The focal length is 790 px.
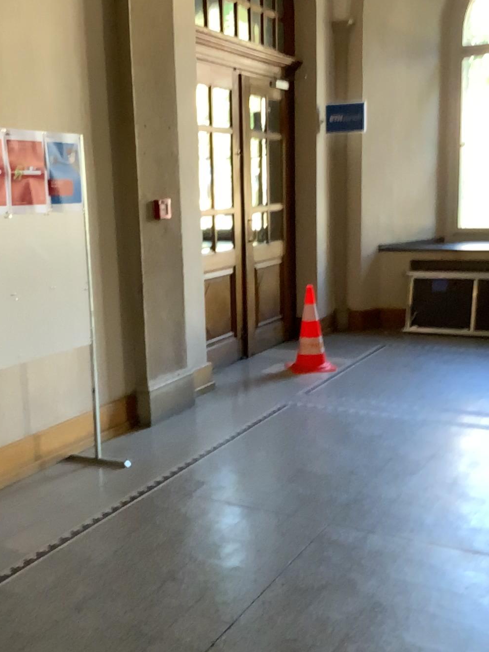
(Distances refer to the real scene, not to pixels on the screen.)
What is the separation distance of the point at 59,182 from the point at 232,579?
2.33m

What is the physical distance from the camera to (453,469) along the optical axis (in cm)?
453

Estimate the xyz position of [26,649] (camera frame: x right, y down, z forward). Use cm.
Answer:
(-78, 115, 279)

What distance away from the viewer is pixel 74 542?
3.65m

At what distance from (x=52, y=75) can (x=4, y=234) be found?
120 cm

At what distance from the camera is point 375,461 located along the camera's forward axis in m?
4.66

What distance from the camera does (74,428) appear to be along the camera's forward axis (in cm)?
494

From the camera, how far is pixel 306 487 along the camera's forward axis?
4.27 metres

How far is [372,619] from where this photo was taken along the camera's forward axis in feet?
9.73

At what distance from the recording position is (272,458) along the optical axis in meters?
4.73

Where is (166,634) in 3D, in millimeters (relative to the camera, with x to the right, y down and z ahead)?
(-287, 1131, 2880)

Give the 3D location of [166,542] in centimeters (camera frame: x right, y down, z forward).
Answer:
(-36, 101, 365)

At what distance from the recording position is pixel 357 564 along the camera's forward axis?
11.2 ft

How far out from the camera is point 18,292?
4.07 metres
